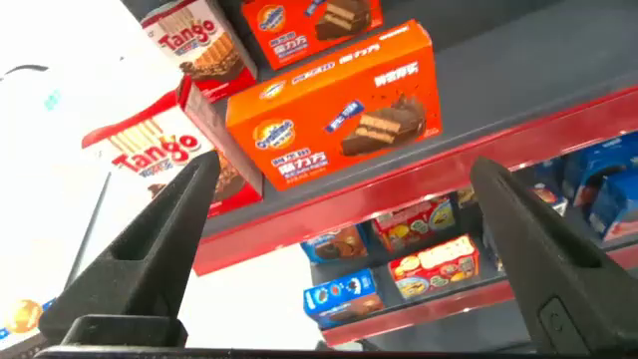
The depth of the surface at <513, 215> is 3.7 in.
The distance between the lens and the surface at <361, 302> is 24.6 in.
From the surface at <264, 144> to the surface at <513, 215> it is 9.8 in.
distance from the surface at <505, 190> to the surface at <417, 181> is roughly 9.4 in
